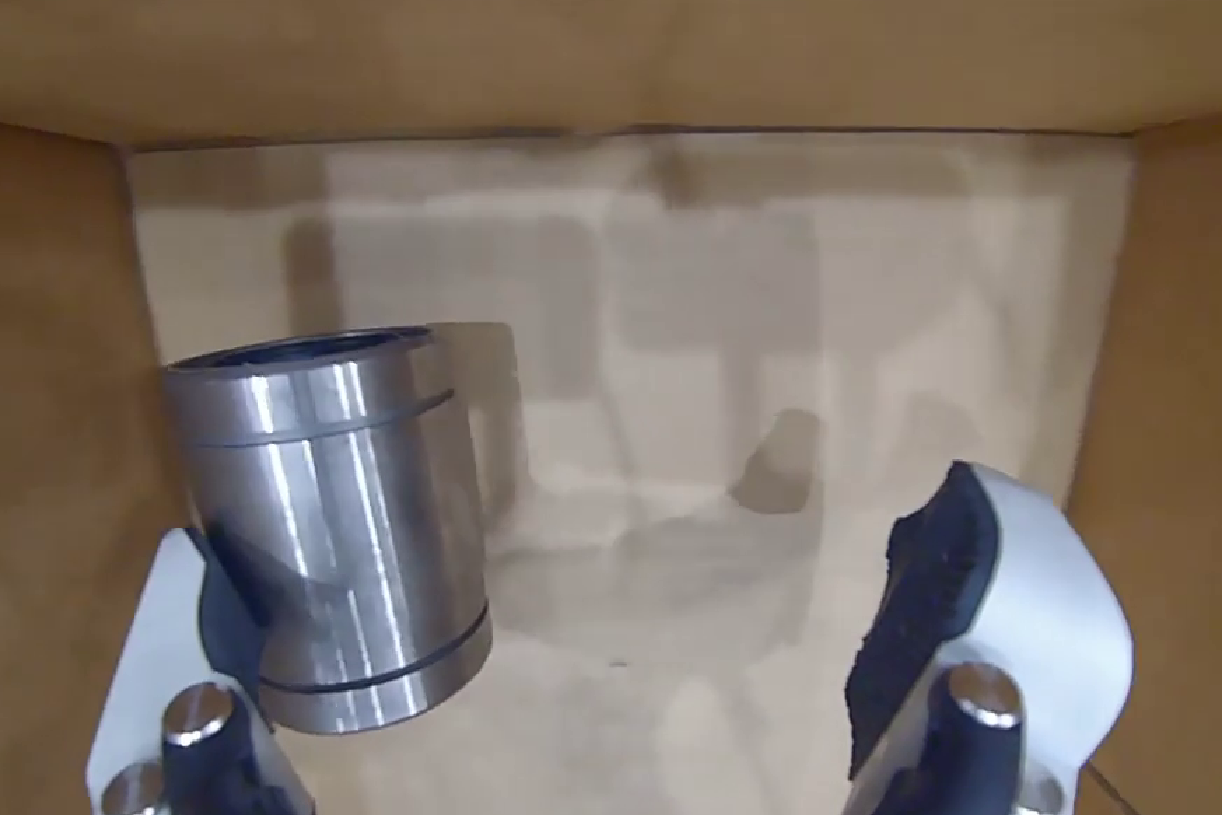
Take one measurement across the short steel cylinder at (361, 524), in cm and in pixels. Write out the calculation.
Physical size ≈ 4.1 cm
Opposite edges: (233, 556), (480, 495)
Apparent size = √((480 − 233)² + (556 − 495)²) = 254 px
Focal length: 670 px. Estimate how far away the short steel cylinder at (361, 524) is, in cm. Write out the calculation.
Distance from the camera = focal length × physical size / apparent size = 670 × 4.1 / 254 = 10.8 cm
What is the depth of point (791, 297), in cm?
14.3
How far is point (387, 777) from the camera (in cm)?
19.0
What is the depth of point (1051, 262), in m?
0.138
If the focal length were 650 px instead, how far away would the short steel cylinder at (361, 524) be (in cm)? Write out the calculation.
Distance from the camera = focal length × physical size / apparent size = 650 × 4.1 / 254 = 10.5 cm
